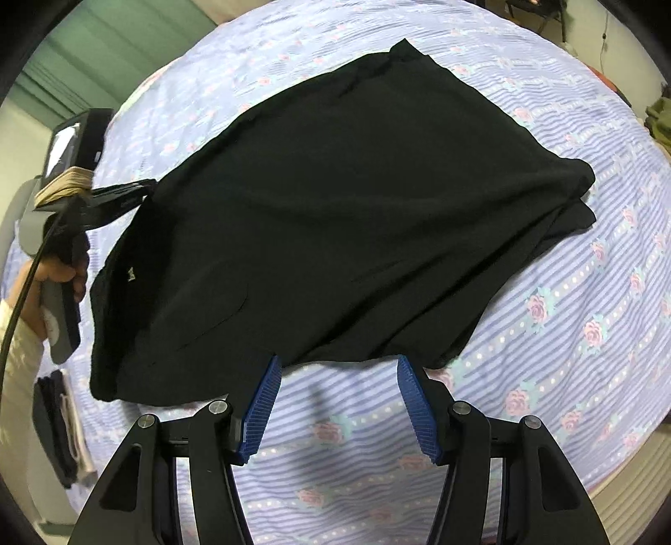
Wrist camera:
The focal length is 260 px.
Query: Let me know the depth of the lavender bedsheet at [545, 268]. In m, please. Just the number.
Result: 0.137
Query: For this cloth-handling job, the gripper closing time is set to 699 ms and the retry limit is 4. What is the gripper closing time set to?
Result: 699 ms
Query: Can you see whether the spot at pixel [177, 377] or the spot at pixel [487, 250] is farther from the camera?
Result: spot at pixel [177, 377]
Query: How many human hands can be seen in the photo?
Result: One hand
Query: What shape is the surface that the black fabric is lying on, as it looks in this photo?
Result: It looks rounded, with a curved outer edge in this wide-angle view.
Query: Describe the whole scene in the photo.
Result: A large piece of black fabric lies spread on a lavender striped sheet with a rose pattern. Dark gripper jaws with blue ridged tips reach in from the bottom, while a person at the left holds another handheld gripper against the fabric. A green curtain shows in the upper left corner.
